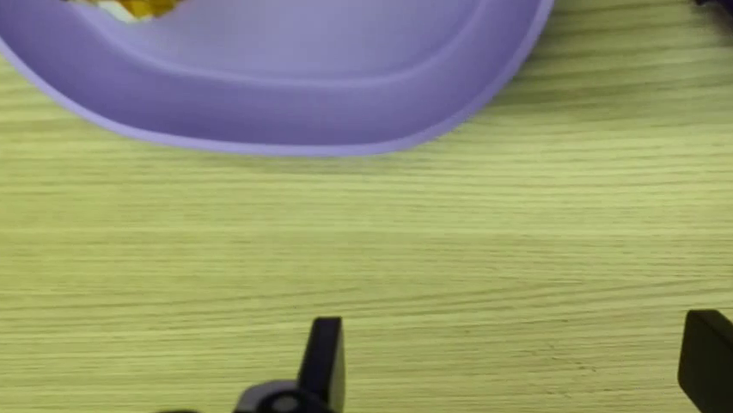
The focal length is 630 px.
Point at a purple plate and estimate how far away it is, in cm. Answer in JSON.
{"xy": [310, 58], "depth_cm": 22.5}
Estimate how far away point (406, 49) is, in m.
0.22
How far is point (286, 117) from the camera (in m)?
0.22
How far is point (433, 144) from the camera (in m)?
0.24
